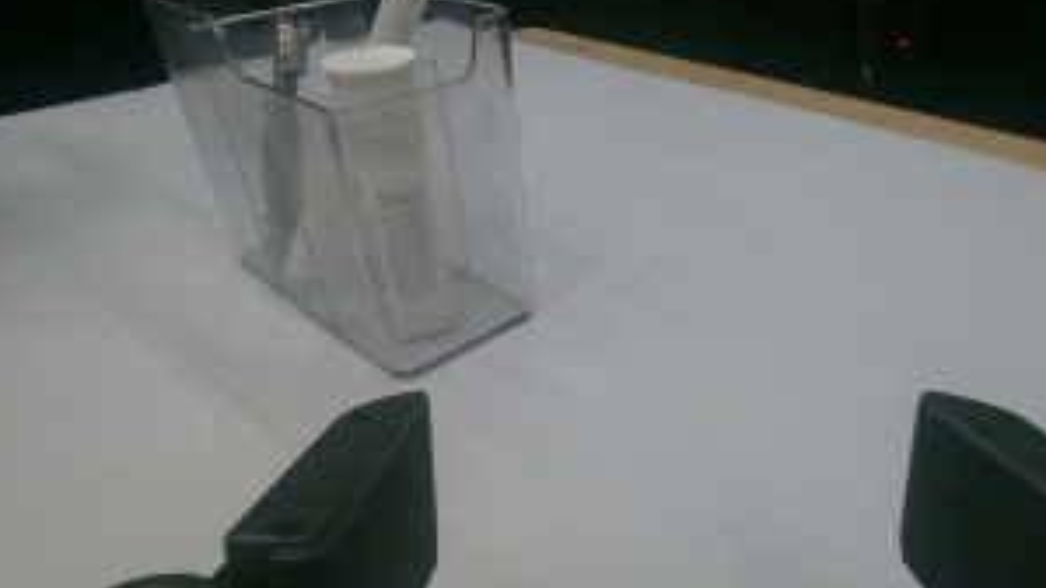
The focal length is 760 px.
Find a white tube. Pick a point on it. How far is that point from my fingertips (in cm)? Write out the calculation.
Where the fingertips would meet: pixel (651, 440), depth ≈ 11.2 cm
White tube: pixel (372, 71), depth ≈ 23.2 cm
Ahead = object depth - fingertip depth = 23.2 - 11.2 = 12.0 cm
Right of the fingertips ≈ -7.6 cm
Down from the fingertips ≈ -10.6 cm
Distance = √(ahead² + right² + down²) = √(12.0² + (-7.6)² + (-10.6)²) = 17.7 cm
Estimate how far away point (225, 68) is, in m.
0.225
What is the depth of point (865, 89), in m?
1.888
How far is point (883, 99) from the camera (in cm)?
197.4
